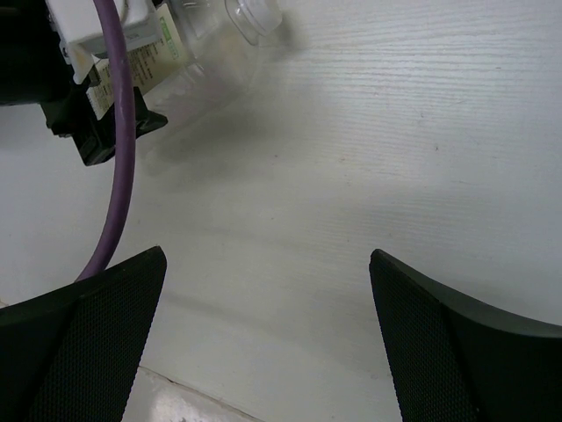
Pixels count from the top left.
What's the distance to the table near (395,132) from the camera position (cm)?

In this image, the depth of the table near (395,132) is roughly 28.5 cm.

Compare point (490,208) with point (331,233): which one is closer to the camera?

The nearer to the camera, of point (490,208) and point (331,233), is point (490,208).

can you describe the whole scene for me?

two dark gripper fingers reach in from the bottom corners over a pale, mostly empty surface with a faint grain. at the upper left there's a clear bottle on its side, partly hidden by black and white parts and a purple cable. the edge of the surface shows at the bottom left.

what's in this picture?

a clear plastic bottle with a pale label lies on its side on a pale surface, next to some black and white hardware and a purple cable, with two dark gripper fingers in front.

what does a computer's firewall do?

filters network traffic

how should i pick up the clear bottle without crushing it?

grip its sides gently

